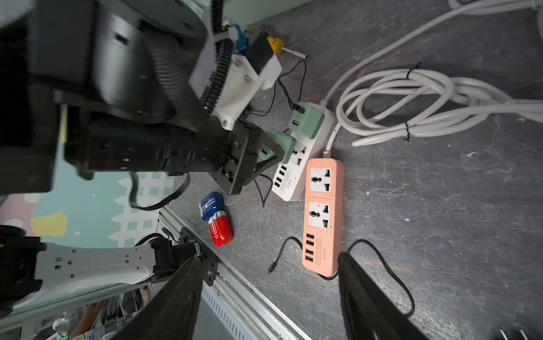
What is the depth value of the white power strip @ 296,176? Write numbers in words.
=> thirteen inches
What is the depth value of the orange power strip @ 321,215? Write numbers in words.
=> eleven inches
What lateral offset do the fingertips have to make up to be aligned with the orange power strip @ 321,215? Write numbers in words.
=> right: three inches
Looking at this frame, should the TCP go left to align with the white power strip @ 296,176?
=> no
